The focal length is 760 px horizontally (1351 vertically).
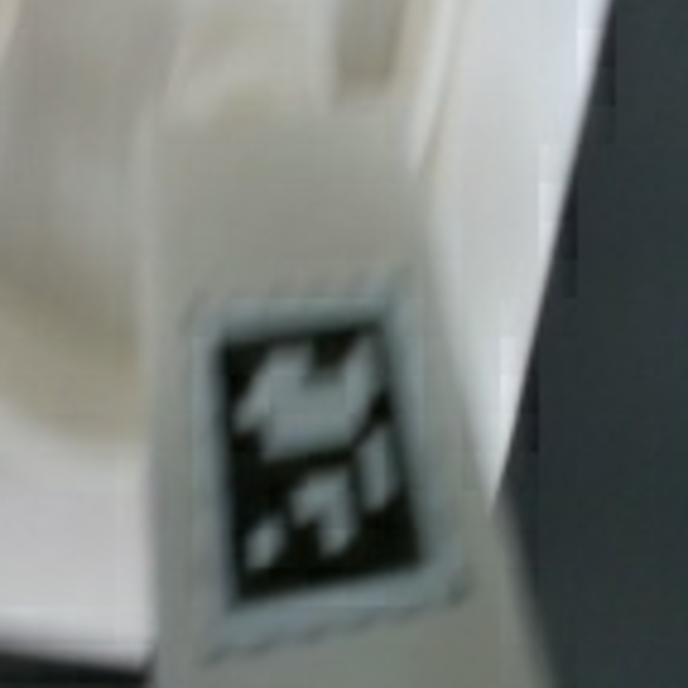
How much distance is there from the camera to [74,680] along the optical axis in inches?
6.91

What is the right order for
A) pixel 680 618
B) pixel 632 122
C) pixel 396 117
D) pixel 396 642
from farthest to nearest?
pixel 680 618 → pixel 632 122 → pixel 396 117 → pixel 396 642

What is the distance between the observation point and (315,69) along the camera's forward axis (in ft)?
0.434

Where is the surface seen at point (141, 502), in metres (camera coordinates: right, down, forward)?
(-0.035, 0.016, 0.131)

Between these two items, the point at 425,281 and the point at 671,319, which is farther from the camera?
the point at 671,319

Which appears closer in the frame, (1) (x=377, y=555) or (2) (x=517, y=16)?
(1) (x=377, y=555)

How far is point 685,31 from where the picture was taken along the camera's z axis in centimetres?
14.6

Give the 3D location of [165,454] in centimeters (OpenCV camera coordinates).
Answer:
(-2.0, 0.7, 8.3)

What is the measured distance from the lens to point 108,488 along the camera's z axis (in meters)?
0.129

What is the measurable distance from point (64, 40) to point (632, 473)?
0.422 ft

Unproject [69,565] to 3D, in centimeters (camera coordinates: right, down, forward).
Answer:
(-4.9, 2.2, 13.3)

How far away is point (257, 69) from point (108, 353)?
4.0 cm

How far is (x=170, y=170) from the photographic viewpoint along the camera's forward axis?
0.332 ft

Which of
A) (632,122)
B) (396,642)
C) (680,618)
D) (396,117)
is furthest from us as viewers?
(680,618)

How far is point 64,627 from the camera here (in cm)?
13.6

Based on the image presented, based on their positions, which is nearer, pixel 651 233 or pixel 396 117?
pixel 396 117

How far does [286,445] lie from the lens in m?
0.084

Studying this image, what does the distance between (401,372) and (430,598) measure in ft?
0.057

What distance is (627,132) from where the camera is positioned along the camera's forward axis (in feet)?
0.495

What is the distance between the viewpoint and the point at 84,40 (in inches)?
5.09

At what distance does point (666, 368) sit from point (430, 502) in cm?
10.4
